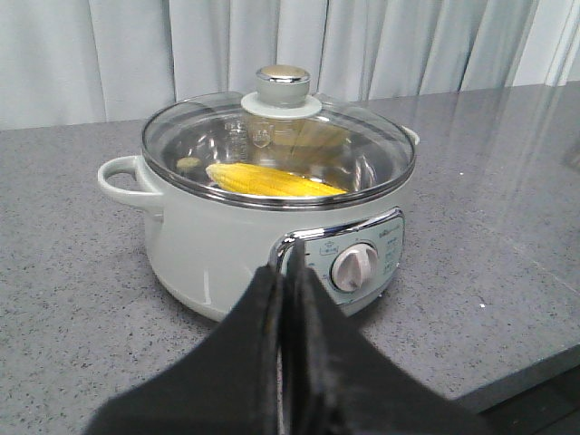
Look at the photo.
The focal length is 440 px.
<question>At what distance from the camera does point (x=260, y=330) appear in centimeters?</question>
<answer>8.5</answer>
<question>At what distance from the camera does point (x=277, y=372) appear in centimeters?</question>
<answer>10.0</answer>
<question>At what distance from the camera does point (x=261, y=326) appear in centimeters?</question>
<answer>8.7</answer>
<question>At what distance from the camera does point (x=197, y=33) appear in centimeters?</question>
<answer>74.8</answer>
